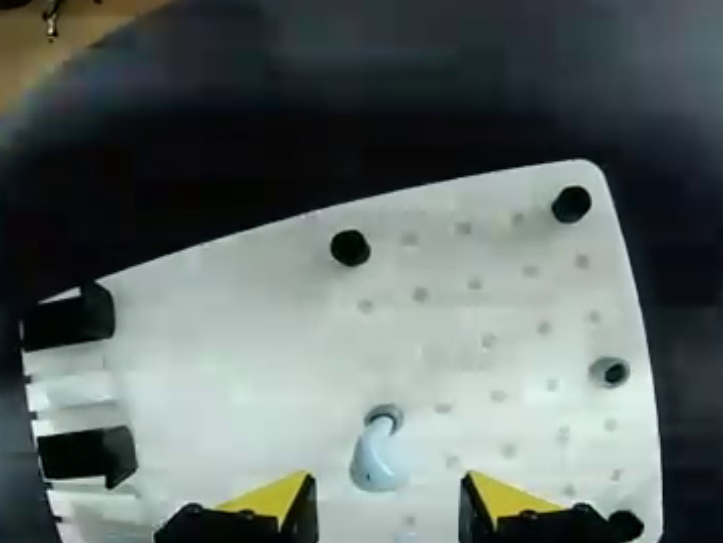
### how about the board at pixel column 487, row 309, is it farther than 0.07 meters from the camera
yes

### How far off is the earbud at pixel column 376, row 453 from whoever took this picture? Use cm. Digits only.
11.4

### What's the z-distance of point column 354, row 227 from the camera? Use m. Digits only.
0.158

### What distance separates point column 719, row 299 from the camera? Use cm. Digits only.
13.0

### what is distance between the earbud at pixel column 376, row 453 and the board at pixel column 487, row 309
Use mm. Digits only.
63

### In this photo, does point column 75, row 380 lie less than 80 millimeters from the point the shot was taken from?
no

